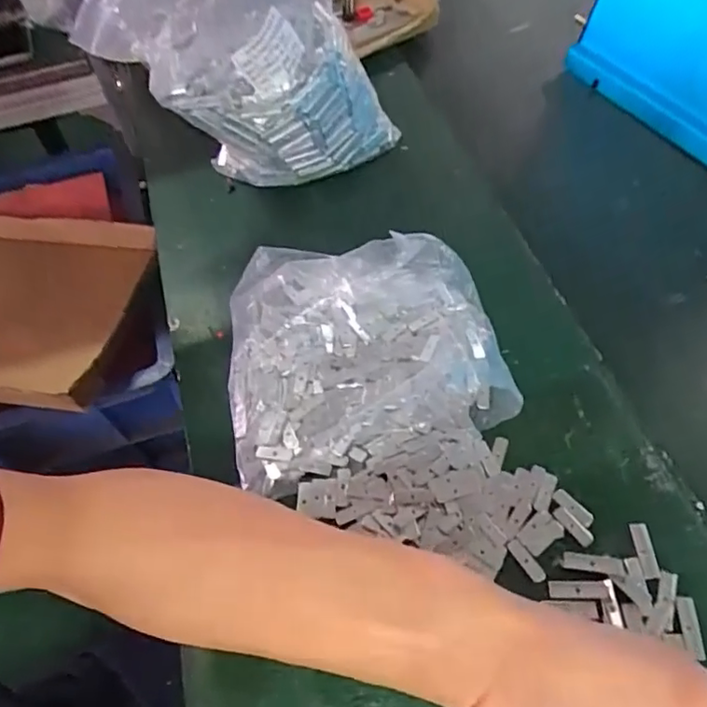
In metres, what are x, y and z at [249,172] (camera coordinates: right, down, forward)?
(-0.085, -0.149, 0.476)

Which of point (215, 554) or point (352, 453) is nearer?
point (215, 554)

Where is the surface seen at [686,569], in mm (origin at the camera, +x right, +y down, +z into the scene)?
(183, 118, 315)

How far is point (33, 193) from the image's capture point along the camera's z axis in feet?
2.245

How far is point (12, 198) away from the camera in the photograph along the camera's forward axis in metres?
0.682

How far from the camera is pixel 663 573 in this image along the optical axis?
31.6 cm

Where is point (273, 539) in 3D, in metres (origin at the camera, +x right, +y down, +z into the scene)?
(-0.037, 0.086, 0.268)

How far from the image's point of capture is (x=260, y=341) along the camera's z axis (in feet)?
1.345

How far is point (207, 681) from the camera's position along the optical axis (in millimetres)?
310

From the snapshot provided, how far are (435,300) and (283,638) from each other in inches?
9.88

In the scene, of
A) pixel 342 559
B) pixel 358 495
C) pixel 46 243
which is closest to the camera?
pixel 342 559

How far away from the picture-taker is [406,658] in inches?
9.16

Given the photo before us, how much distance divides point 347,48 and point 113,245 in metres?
0.348

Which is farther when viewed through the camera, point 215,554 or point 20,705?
point 20,705

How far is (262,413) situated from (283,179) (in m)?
0.209

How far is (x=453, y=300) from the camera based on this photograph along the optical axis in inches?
16.80

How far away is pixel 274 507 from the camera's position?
0.289 metres

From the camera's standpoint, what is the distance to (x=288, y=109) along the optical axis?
402 mm

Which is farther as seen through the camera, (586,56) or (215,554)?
(586,56)

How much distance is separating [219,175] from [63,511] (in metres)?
0.311

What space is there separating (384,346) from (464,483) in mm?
111

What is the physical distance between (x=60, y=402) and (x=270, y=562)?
0.342 metres

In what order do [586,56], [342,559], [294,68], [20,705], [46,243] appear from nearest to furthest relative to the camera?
[342,559], [294,68], [20,705], [586,56], [46,243]
